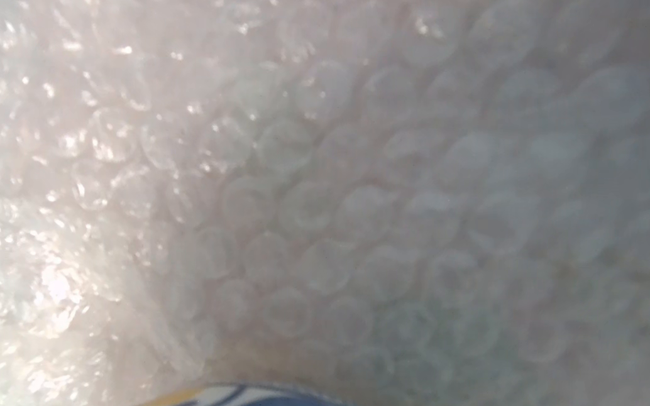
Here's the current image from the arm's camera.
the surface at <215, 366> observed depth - 0.101m
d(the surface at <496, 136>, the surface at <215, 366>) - 0.077m
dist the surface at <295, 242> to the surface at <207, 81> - 0.035m
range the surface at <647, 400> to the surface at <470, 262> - 0.039m
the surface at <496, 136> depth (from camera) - 0.080m
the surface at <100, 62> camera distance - 0.089m
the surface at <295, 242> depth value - 0.090m
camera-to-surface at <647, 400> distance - 0.084m
